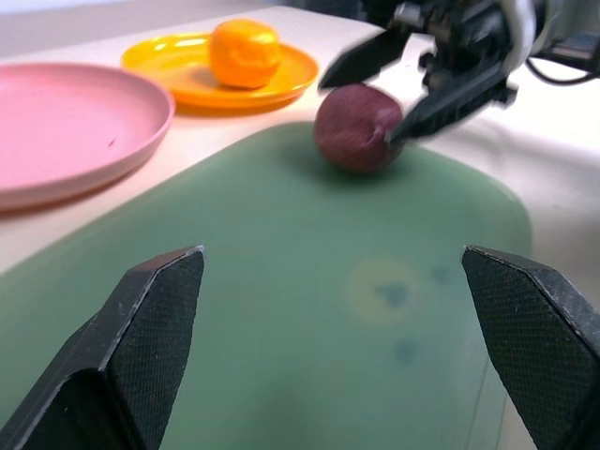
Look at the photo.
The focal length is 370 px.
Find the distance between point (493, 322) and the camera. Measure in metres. Maybe 0.086 metres.
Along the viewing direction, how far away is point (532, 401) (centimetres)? About 7.1 centimetres.
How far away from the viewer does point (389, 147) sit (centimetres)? The camera is 22.8 centimetres from point (389, 147).
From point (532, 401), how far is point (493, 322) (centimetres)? Close to 1.9 centimetres.
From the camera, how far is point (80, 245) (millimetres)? Its depth is about 192 millimetres.
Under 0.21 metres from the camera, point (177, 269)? Yes.
